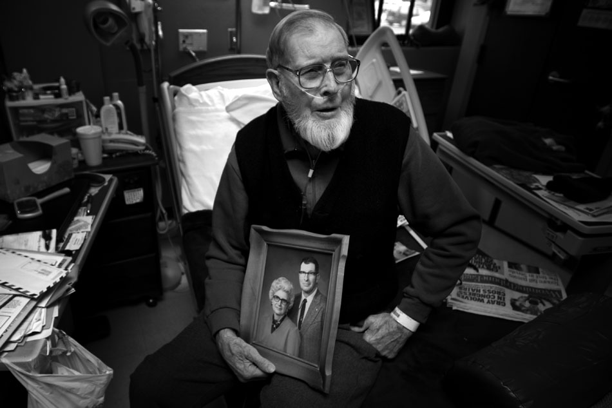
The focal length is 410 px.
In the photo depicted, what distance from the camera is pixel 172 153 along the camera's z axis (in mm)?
1959

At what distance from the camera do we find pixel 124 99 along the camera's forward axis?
2.36 meters

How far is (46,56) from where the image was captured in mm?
2051

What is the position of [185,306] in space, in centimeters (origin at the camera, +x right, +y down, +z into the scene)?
(-64, 54, 217)

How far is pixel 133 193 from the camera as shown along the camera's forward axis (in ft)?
5.99

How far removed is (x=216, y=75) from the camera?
92.9 inches

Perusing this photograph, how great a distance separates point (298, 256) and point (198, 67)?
1.62 meters

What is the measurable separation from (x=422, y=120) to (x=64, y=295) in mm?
1601

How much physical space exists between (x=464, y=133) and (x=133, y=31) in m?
1.71

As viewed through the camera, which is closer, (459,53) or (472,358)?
(472,358)

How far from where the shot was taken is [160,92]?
2.03 m

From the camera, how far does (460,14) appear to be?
3684 millimetres

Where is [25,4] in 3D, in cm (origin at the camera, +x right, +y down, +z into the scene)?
(-131, -93, 193)

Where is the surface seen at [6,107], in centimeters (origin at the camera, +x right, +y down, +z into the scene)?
(-120, -38, 165)

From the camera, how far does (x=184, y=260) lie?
1933 millimetres

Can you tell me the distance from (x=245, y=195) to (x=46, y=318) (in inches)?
22.9

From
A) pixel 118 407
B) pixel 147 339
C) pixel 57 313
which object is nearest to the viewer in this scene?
pixel 57 313

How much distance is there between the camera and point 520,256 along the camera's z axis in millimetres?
2756

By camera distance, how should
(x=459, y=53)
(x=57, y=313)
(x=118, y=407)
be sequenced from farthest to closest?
(x=459, y=53) → (x=118, y=407) → (x=57, y=313)

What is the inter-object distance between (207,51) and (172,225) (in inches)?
44.1

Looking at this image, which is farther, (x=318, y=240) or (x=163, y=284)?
(x=163, y=284)

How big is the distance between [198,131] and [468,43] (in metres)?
2.75
